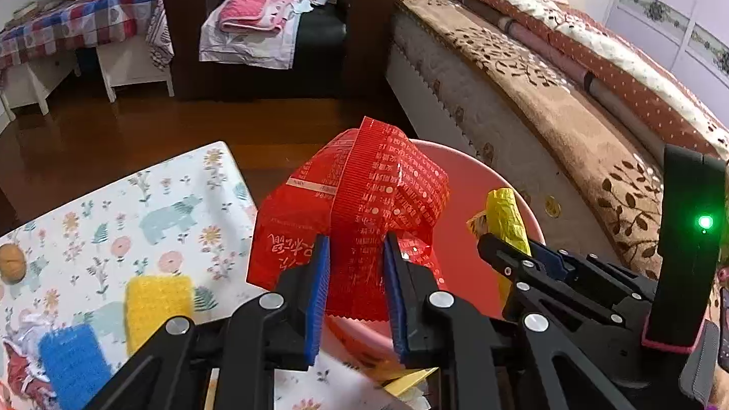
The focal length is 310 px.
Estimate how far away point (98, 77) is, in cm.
131.1
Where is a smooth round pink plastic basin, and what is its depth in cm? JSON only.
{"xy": [471, 279], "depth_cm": 33.7}
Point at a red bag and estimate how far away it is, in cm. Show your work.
Pixel: (370, 183)
Endpoints: (339, 315), (370, 118)
Apparent span = √((370 − 339)² + (315 − 118)²) = 199 px
Real span ≈ 9.5 cm
Depth = focal length × real span ÷ apparent span = 310 × 9.5 ÷ 199 = 14.8 cm
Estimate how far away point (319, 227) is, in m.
0.134
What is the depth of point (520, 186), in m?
0.568
